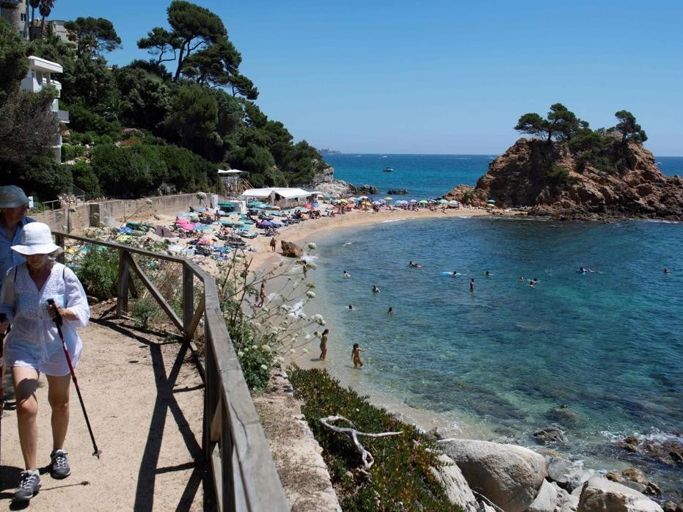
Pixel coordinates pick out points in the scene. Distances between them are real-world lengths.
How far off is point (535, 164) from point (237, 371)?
237 ft

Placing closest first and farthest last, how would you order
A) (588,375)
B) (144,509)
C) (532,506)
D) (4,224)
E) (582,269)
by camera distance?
(144,509) → (4,224) → (532,506) → (588,375) → (582,269)

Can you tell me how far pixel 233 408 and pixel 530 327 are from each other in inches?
860

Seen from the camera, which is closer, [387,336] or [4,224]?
[4,224]

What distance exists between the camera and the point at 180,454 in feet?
14.2

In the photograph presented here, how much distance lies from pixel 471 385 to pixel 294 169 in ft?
199

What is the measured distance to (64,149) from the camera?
39270 mm

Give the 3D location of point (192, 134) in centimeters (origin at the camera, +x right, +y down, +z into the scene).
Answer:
(-1396, -1137, 5776)

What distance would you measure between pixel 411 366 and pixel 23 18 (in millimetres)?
71911

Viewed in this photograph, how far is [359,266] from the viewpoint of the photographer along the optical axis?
1323 inches

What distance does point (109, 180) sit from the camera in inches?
1522

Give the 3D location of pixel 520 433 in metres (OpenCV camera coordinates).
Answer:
(3.94, 3.91, 13.91)

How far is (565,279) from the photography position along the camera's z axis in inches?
1302

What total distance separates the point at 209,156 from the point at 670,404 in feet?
167

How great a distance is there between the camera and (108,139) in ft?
154

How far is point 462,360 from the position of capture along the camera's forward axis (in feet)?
61.6

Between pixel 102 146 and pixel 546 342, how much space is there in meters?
31.1

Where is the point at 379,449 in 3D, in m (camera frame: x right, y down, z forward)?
(0.37, 1.91, 6.17)

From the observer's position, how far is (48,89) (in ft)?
95.0

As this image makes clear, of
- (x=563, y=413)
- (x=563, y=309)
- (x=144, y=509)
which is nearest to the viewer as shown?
(x=144, y=509)

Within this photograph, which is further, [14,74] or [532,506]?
[14,74]

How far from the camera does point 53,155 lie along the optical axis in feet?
108

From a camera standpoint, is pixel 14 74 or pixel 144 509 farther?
pixel 14 74
